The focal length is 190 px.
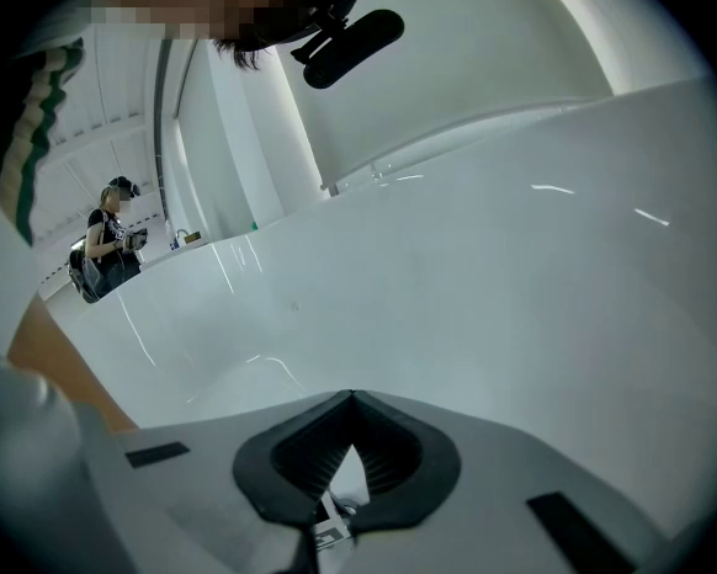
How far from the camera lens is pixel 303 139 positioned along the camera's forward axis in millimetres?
489

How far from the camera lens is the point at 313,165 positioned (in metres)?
0.521

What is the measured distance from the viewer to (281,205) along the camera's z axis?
0.467 meters

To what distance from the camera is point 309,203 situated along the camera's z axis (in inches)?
20.52

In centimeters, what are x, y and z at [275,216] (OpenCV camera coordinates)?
(-24.0, -20.7, 50.1)

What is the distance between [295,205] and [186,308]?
21.90 inches

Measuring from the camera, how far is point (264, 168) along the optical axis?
0.438 m

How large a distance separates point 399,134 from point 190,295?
0.841 metres

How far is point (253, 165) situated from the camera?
1.506 feet

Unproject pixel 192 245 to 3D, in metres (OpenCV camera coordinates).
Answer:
(-1.019, -0.265, 0.921)

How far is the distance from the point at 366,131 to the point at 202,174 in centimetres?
155.8

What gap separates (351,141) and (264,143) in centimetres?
24.0

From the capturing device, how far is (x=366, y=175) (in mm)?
480

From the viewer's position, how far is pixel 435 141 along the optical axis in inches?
13.23
